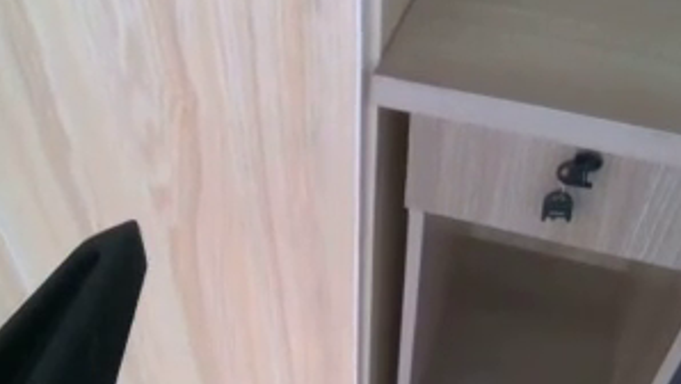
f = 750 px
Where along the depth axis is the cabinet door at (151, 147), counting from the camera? I'd estimate 660 millimetres.
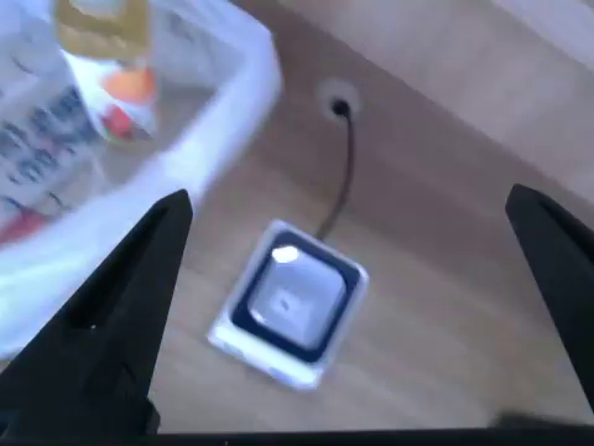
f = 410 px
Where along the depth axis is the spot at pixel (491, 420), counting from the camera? I'd estimate 389 millimetres.
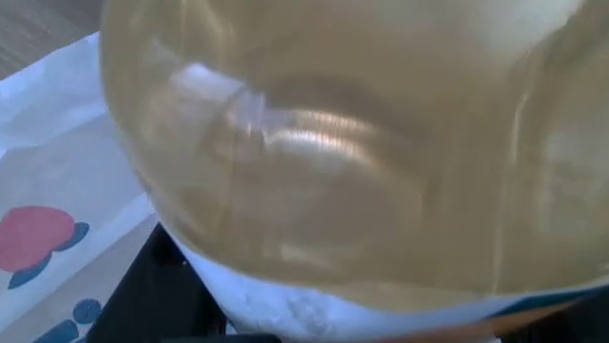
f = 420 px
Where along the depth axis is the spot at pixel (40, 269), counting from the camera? I'd estimate 146 millimetres.
